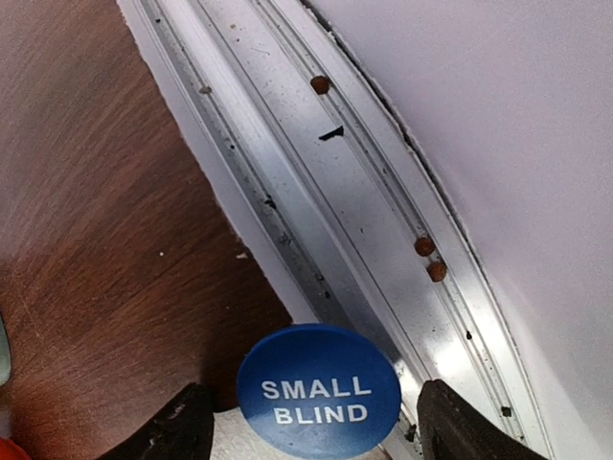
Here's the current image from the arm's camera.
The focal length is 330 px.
From the fingertips, the distance to the blue disc comes to 0.014m.
